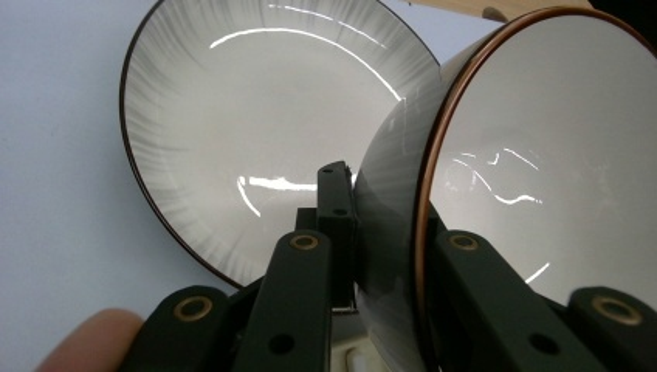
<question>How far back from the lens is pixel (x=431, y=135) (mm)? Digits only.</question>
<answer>64</answer>
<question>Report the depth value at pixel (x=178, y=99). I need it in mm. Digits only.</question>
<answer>154</answer>
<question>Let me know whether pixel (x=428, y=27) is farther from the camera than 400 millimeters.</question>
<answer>no</answer>
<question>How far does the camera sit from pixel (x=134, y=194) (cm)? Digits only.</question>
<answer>14.5</answer>
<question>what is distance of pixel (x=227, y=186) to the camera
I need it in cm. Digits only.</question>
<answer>15.7</answer>
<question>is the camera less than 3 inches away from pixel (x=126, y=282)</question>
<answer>no</answer>
